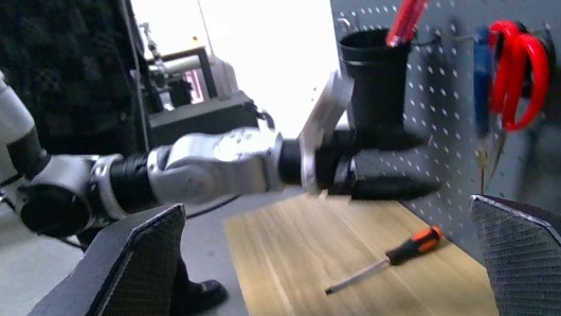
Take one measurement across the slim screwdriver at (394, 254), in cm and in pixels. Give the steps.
Actual span ≈ 17.4 cm
Edge pixels: (328, 287), (442, 232)
Apparent span = √((442 − 328)² + (287 − 232)²) = 127 px
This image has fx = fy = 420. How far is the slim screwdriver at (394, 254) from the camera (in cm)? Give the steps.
Depth = focal length × actual span ÷ apparent span = 420 × 17.4 ÷ 127 = 57.5 cm
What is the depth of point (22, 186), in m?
0.384
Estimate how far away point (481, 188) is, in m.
0.466
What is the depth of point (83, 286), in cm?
6.5
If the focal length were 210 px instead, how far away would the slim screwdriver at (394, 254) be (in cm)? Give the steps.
Depth = focal length × actual span ÷ apparent span = 210 × 17.4 ÷ 127 = 28.8 cm
